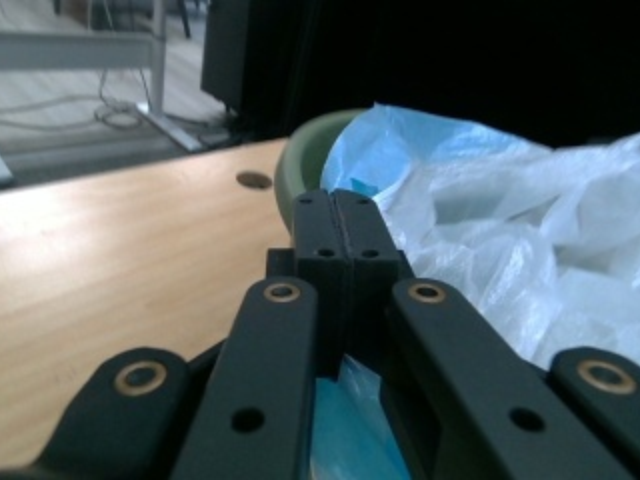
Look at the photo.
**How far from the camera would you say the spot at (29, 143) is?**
164.5 cm

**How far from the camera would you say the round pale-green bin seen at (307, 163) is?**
19.5 cm

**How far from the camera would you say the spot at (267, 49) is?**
172.9 cm

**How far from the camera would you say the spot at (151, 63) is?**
189.8 cm

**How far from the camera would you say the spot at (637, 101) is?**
101.8 cm

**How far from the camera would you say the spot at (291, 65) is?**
167.1 cm

